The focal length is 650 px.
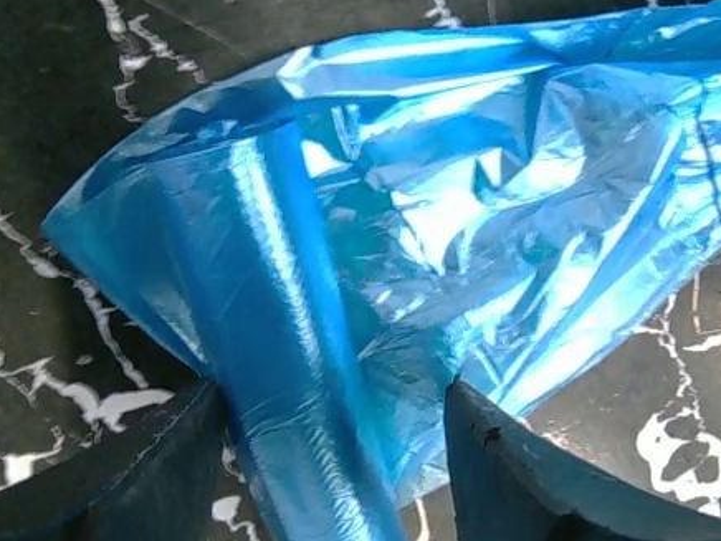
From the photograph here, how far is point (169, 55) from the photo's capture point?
129mm

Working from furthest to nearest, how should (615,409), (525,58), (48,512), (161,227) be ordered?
(615,409) > (525,58) > (161,227) > (48,512)

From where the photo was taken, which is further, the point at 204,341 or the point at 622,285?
the point at 622,285

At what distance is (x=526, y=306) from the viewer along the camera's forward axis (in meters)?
0.14

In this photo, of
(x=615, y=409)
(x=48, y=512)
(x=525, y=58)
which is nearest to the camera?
(x=48, y=512)

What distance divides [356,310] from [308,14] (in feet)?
0.20

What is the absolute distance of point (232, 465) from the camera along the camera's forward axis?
0.16 meters

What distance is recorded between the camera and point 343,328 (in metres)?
0.13

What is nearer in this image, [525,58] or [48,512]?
[48,512]

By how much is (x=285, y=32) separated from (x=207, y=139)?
31mm

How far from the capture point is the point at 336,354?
130 millimetres

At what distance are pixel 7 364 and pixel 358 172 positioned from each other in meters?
0.09

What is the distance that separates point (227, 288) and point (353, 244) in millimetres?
33

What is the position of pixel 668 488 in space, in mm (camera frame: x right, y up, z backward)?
(94, -67, -194)

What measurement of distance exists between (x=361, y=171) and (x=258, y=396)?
5.2 cm

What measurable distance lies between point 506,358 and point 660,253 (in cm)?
4.2

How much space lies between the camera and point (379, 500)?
142 mm

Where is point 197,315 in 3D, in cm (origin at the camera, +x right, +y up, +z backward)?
(-3.2, -0.9, -12.4)

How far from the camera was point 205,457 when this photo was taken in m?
0.13

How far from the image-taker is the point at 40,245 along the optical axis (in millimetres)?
132

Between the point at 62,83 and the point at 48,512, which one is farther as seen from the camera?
the point at 62,83

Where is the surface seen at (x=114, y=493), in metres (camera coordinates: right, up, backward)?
(-0.031, -0.028, -0.079)

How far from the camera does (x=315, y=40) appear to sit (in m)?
0.14
